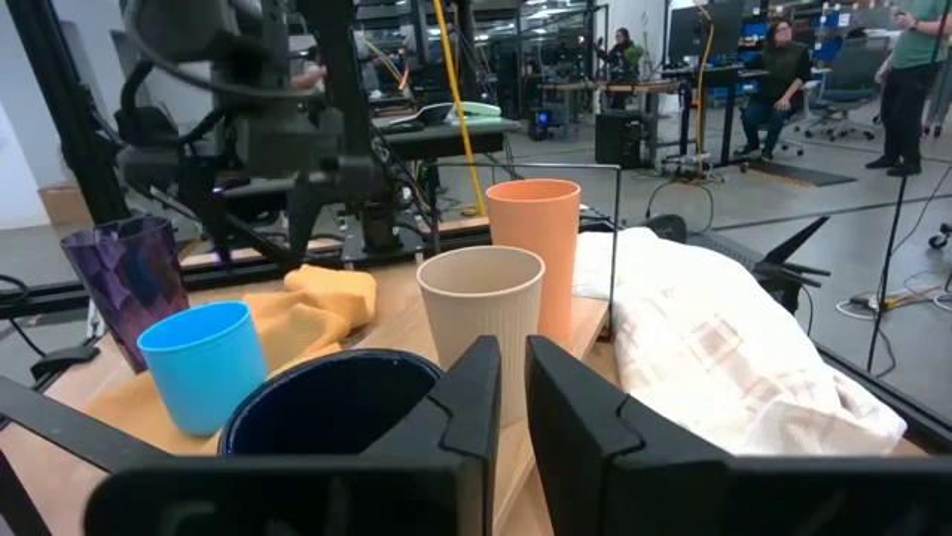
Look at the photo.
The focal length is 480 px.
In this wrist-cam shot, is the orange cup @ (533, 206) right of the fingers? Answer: Yes
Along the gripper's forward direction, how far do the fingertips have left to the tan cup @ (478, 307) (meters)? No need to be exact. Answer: 0.16
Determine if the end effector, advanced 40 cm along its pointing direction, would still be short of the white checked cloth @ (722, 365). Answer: No
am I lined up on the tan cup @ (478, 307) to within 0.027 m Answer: No
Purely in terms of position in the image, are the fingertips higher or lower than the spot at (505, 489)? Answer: Higher
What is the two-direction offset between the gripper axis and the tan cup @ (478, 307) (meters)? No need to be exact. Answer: left 0.01 and down 0.06
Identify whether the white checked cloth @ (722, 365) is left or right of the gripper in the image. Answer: right
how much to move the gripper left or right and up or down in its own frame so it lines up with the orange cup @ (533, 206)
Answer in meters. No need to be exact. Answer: right 0.03 and down 0.03
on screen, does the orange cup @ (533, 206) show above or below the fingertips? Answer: Above
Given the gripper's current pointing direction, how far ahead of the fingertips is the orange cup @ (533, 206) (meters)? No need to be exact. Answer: 0.26
